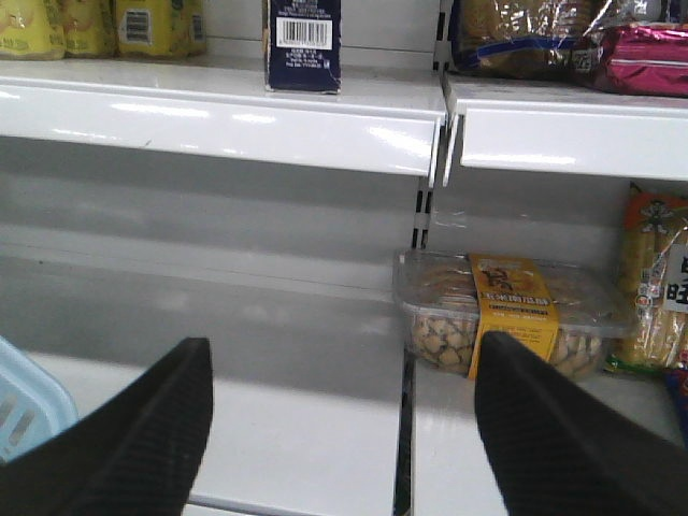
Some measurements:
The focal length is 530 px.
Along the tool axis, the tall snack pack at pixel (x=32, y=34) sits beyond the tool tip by 33.2 cm.
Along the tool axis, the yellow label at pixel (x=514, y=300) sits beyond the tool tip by 37.3 cm.
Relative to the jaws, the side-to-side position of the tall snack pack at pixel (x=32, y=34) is 23.0 cm to the left.
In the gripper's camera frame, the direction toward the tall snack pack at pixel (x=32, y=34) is up.
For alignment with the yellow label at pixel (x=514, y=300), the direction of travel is right.
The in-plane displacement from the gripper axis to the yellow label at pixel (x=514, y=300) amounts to 17.3 cm to the right and 17.7 cm down.
